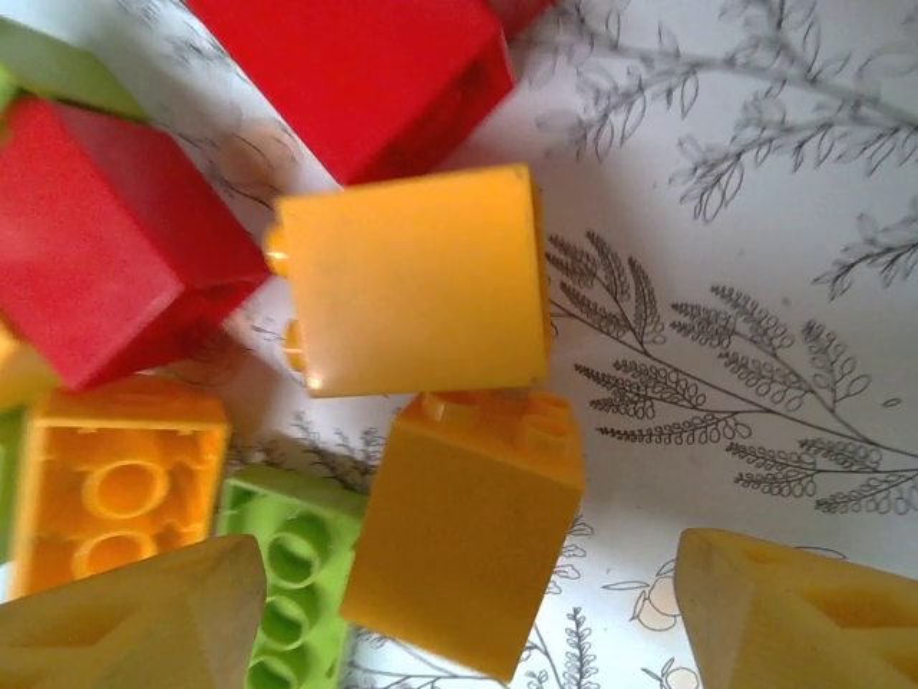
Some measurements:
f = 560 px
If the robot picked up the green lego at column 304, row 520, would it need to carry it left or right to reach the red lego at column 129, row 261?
left
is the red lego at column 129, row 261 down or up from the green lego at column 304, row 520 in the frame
up
